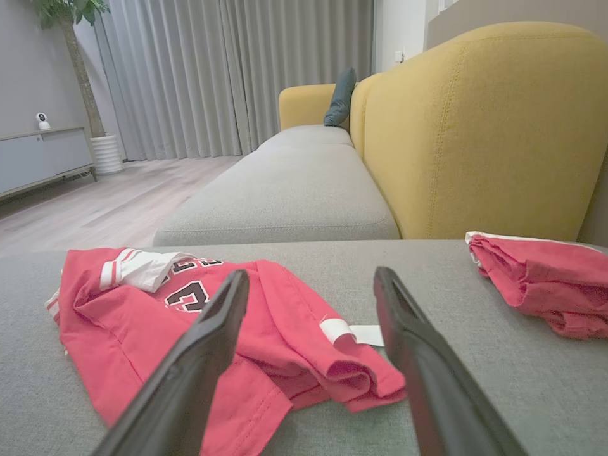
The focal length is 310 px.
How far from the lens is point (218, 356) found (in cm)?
7.9

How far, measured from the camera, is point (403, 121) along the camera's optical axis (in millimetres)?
722

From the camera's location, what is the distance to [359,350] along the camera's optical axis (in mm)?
241

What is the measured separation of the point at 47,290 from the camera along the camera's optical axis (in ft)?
1.281

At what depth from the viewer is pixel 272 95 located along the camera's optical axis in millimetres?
3694

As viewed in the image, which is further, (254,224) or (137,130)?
(137,130)

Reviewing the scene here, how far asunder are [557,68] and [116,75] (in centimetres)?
439.0

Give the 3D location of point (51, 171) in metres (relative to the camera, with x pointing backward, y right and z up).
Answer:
(-2.515, -2.026, 0.456)

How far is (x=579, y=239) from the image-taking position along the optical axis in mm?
581

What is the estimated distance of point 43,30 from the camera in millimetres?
2838

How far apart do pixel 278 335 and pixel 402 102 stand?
0.667 meters

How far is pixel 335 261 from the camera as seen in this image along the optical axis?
40.3cm

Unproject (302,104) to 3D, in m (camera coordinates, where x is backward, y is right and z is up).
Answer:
(-2.792, -0.012, 1.068)

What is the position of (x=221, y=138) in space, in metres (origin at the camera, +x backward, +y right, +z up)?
(-3.892, -1.002, 1.082)

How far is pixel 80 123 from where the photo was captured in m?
3.252

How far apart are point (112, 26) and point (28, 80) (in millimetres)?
1292

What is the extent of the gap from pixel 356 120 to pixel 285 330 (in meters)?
1.864

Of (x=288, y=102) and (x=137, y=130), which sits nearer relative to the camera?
(x=288, y=102)

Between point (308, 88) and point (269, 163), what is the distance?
1918 millimetres

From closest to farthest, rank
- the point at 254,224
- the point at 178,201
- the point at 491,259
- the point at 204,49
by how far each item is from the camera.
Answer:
the point at 491,259
the point at 254,224
the point at 178,201
the point at 204,49

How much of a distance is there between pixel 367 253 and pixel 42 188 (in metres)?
3.518

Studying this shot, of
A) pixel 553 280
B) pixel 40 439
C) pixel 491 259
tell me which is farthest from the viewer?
pixel 491 259
